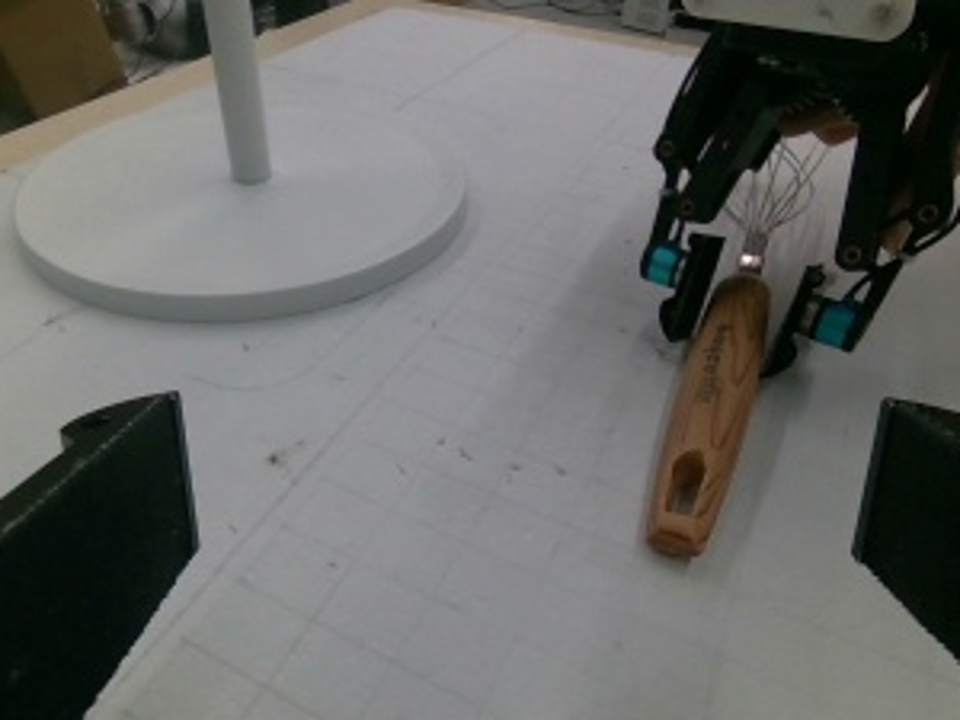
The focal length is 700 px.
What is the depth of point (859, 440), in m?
0.239
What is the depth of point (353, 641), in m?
0.173
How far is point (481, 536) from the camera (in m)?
0.200
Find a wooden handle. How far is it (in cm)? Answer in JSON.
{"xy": [724, 353], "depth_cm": 23.6}
